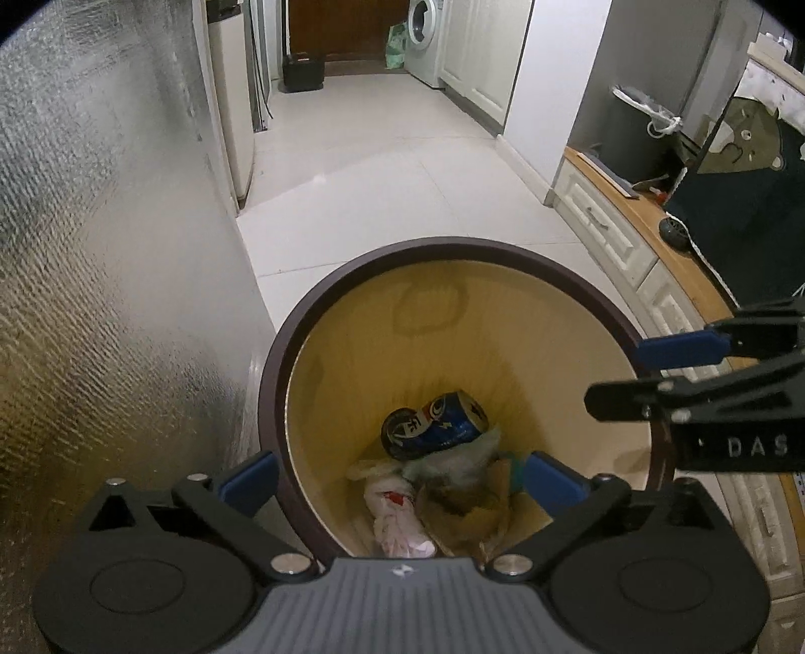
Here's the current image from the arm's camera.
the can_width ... 50mm
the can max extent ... 117mm
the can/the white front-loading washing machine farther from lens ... the white front-loading washing machine
